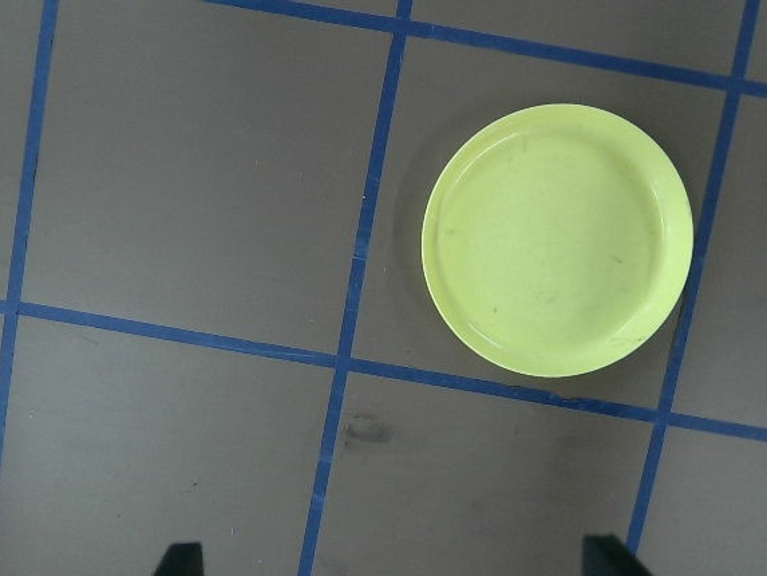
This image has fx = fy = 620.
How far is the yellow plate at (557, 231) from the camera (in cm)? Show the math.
Physical size ≈ 18.4 cm
Opposite edges: (556, 105), (556, 375)
Apparent size = 375 − 105 = 270 px
Distance from the camera = focal length × physical size ÷ apparent size = 620 × 18.4 ÷ 270 = 42.3 cm
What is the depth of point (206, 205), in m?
0.436
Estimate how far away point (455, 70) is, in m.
0.423
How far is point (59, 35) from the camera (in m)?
0.424
